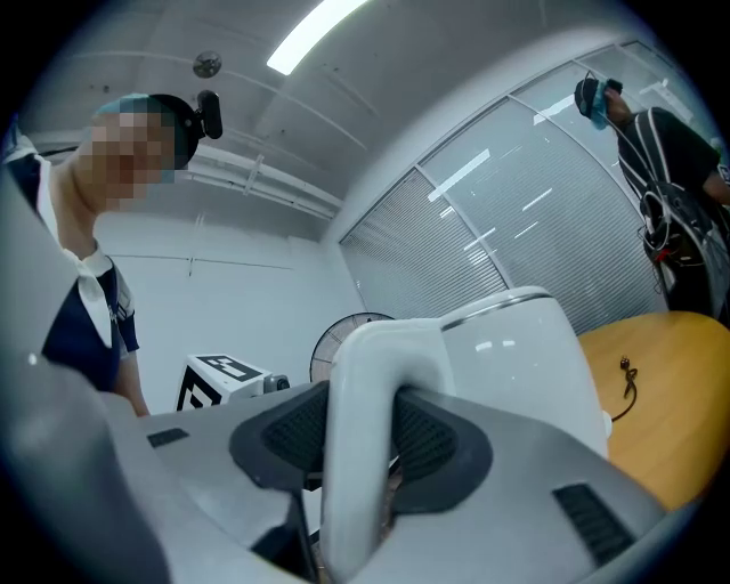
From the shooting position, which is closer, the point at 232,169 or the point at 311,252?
the point at 232,169

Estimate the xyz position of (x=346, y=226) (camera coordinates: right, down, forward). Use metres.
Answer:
(-0.190, -0.676, 1.691)

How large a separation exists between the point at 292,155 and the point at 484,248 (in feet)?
6.194

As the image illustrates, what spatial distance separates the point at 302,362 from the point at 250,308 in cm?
53.9

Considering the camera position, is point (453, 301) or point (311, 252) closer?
point (453, 301)

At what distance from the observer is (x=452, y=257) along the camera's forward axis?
1076 millimetres

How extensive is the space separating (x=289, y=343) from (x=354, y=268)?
88.2 centimetres

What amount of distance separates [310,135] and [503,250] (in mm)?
2133

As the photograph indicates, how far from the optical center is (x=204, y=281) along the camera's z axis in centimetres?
94.2

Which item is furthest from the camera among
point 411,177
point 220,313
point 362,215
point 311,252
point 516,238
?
point 311,252

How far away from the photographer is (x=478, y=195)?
3.076 feet

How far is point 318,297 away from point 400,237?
2.908 feet

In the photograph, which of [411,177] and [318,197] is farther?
[318,197]

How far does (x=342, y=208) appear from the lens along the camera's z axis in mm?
1724

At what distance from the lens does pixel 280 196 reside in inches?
52.81

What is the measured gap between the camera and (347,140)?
163.1 centimetres

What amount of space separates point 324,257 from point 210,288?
3.824 ft

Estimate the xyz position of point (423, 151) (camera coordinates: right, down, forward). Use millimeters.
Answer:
(487, -1165, 1143)

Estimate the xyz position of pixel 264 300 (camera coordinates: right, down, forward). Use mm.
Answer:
(-760, 63, 1193)

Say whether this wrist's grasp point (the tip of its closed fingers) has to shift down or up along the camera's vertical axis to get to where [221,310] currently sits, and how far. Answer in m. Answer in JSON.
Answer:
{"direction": "down", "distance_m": 0.070}

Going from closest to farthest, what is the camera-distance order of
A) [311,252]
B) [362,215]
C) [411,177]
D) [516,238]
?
[516,238] → [411,177] → [362,215] → [311,252]

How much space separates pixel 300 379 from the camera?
1.074 m

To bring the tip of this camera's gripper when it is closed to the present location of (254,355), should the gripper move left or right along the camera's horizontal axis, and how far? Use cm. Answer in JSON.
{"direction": "left", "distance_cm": 70.0}

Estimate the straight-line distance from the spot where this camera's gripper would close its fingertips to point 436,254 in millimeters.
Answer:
1199

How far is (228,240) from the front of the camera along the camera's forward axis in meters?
1.205

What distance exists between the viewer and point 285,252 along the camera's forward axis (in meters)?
1.555

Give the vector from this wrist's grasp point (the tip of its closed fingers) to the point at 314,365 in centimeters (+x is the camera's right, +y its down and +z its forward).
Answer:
(-28.5, 37.1, 82.4)
